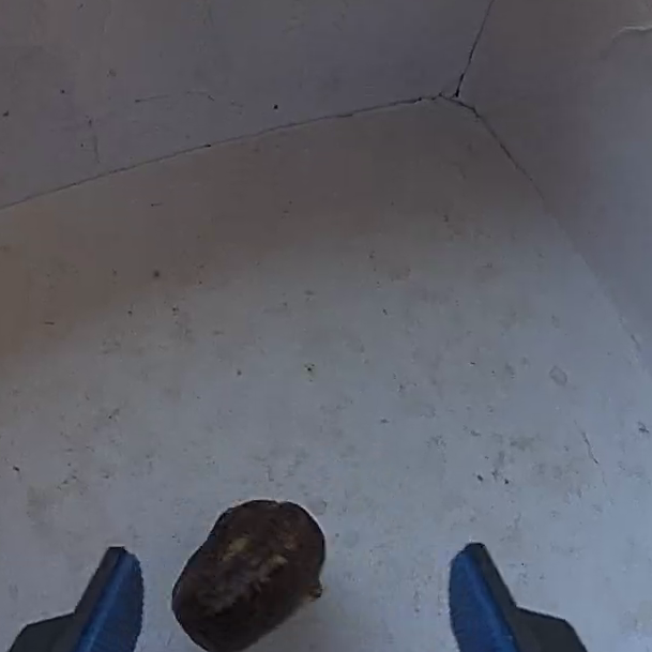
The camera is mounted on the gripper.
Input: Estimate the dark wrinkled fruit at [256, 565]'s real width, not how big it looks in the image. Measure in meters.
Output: 0.026 m
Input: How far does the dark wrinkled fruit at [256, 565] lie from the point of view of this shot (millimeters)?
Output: 139 mm
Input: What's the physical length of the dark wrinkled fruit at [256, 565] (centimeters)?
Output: 3.8 cm
